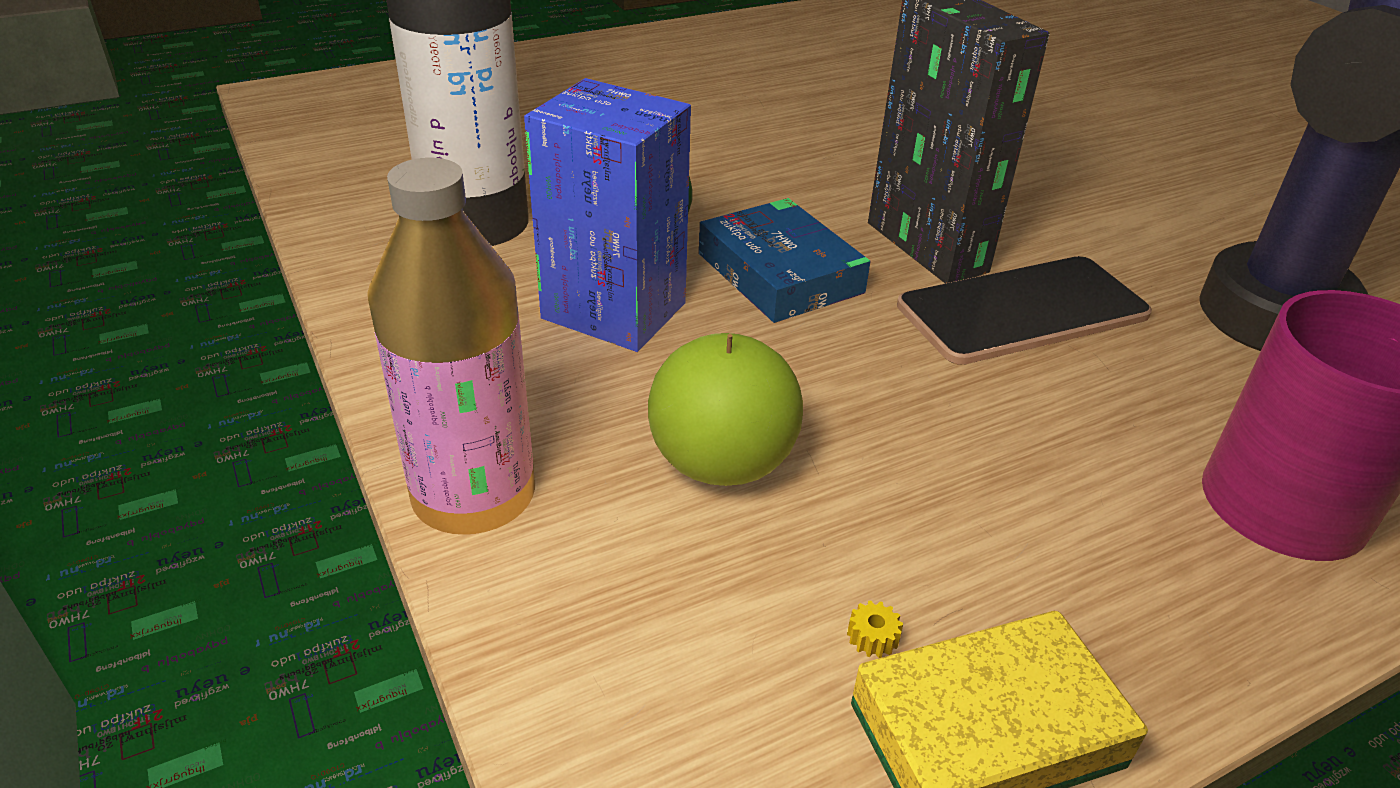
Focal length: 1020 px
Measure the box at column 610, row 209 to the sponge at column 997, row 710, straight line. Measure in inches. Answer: About 13.0 in.
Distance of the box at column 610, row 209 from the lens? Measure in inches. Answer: About 22.5 in.
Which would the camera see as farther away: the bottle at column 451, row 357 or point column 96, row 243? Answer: Point column 96, row 243.
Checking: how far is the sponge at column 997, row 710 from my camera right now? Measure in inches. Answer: About 15.9 in.
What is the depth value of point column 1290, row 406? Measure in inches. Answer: About 18.8 in.
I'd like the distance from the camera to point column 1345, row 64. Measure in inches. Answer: About 21.7 in.
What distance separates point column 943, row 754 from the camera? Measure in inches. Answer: About 15.3 in.
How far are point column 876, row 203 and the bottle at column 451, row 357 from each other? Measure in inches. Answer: About 15.9 in.
